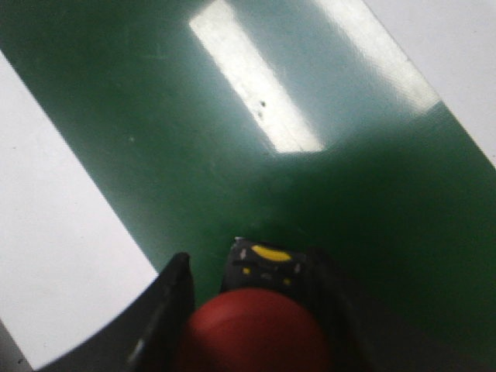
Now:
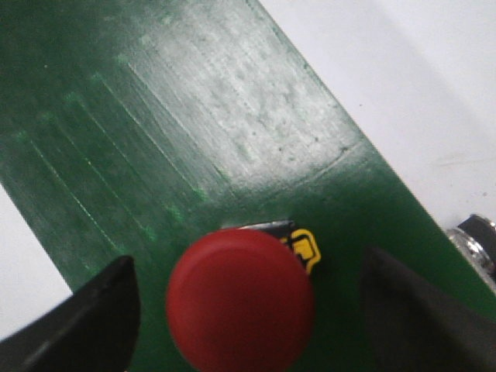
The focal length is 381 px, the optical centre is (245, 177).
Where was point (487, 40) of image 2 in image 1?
out of view
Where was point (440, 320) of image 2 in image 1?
on the gripper
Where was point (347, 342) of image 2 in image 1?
out of view
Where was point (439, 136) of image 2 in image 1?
out of view
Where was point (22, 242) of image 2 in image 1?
[136, 283]
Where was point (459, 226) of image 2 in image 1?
out of view
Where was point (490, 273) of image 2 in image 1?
out of view
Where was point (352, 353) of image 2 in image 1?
out of view
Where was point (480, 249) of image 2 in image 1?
out of view
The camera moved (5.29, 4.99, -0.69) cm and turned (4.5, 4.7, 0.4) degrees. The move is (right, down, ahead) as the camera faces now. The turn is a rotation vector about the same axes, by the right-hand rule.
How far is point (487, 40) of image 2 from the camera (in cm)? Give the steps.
Same point in image 1: out of view, so can't triangulate
Estimated depth ≈ 23.6 cm
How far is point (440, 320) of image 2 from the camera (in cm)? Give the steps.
Same point in image 1: it moves with the camera, so can't triangulate
Estimated depth ≈ 7.5 cm
